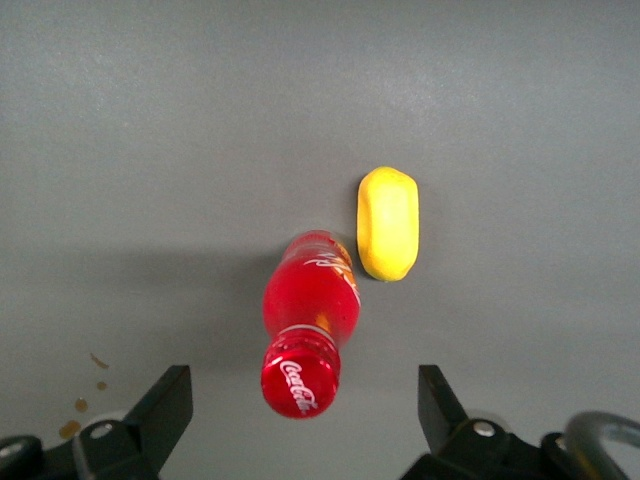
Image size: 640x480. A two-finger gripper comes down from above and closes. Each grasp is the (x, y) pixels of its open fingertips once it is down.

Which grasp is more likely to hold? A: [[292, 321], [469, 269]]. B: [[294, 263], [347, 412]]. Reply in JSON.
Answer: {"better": "B", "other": "finger_hits_object"}

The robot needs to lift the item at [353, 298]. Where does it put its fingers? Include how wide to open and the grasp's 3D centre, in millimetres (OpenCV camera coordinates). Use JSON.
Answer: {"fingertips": [[218, 362], [389, 313]], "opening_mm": 74, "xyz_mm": [-9, 40, 158]}

